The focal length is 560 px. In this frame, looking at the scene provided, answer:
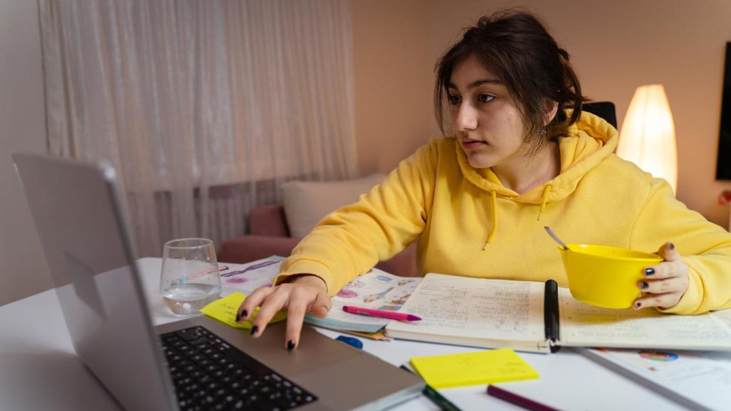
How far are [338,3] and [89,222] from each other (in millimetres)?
2917

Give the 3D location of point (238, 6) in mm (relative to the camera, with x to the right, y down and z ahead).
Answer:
(-595, -927, 2611)

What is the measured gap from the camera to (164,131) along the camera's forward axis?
7.65 feet

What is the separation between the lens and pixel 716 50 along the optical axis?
288 cm

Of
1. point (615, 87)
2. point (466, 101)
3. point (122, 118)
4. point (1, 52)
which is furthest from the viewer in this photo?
point (615, 87)

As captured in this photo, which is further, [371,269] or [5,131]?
[5,131]

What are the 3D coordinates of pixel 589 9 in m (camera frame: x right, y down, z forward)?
(1.29, -1.13, 3.22)

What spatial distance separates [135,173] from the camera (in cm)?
223

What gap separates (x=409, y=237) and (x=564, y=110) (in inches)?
18.0

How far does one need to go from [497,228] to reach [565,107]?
325mm

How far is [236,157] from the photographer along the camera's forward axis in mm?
2656

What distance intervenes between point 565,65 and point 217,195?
71.7 inches

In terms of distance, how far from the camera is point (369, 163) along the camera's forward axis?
3.61 m

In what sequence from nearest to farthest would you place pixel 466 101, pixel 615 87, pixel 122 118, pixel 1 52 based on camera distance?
pixel 466 101 < pixel 1 52 < pixel 122 118 < pixel 615 87

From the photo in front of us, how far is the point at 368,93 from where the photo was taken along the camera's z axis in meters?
3.55

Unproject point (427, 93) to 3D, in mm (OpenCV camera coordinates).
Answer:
(442, -806, 4020)

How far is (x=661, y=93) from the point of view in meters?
2.75

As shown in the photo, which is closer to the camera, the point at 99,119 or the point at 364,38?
the point at 99,119

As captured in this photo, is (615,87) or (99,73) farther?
(615,87)

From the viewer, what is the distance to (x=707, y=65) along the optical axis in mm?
2908

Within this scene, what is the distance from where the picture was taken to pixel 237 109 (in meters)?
2.63

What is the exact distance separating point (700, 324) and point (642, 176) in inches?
16.9

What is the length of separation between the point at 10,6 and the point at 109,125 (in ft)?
1.60
